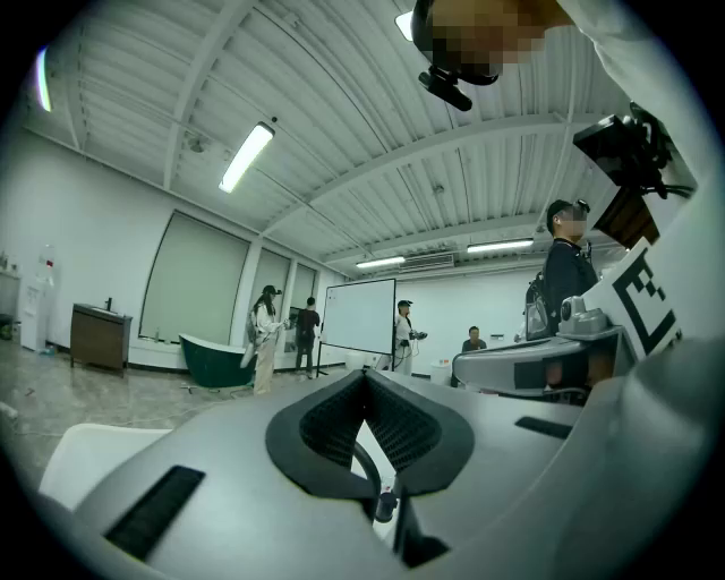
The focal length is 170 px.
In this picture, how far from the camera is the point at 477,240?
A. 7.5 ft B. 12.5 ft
B
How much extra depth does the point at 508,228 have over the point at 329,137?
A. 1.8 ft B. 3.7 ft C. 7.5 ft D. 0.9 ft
B
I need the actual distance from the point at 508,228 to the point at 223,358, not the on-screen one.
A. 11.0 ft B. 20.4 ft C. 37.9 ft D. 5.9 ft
B
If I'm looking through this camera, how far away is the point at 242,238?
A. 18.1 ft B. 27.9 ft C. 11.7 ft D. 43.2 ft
C
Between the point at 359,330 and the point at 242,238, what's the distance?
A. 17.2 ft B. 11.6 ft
B
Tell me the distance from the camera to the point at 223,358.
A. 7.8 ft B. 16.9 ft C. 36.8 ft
A
